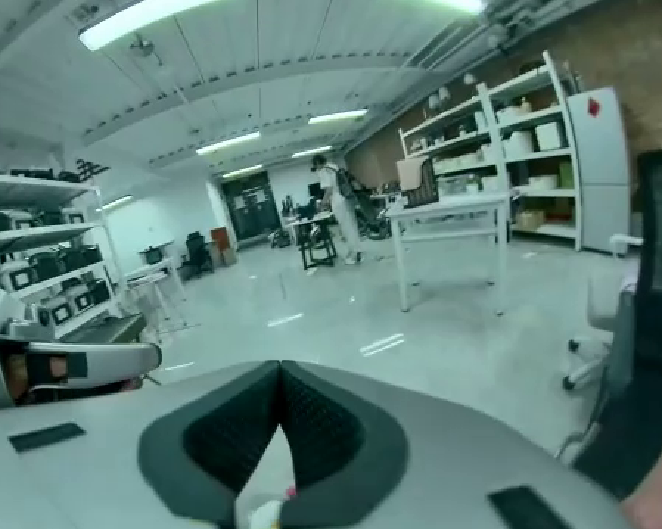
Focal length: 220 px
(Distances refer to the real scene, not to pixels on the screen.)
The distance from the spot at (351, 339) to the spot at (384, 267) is 1.5 m.
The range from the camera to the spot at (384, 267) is 2.9 m.
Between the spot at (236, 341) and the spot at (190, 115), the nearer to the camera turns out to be the spot at (236, 341).
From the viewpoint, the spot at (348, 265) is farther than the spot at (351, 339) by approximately 1.6 m.
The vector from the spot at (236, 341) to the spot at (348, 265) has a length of 1.9 m.
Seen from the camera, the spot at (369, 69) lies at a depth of 2.7 m.
